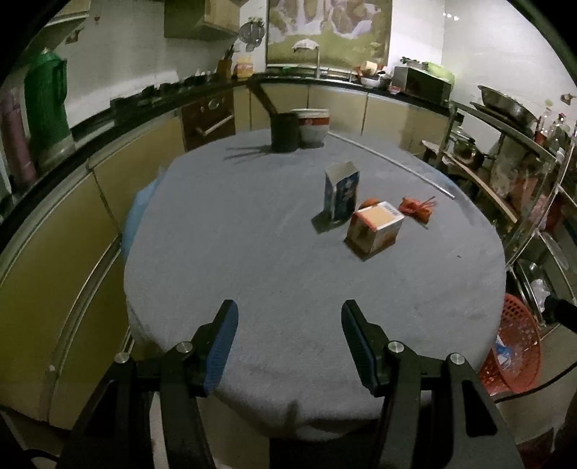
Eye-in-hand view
[request] For the log: distance between the spot at (457, 133) and the spot at (128, 145) (centimetres)? A rough figure will do. Leave out the unit.
[reply] 159
[request] Do you think the spot at (349, 399) or the spot at (128, 145) is closer to the camera?
[reply] spot at (349, 399)
[request] In three-dimensional space, how far apart are the spot at (252, 427) and the spot at (261, 184) (centimetres)? A rough figure will do. Leave out the unit.
[reply] 42
[request] I'd like the distance from the camera to the spot at (457, 133). (in centimetres) A rough figure will do. Leave out the unit.
[reply] 92
[request] Give me the depth of the spot at (438, 217). (in centimetres) A rough figure will do. Leave out the unit.
[reply] 40
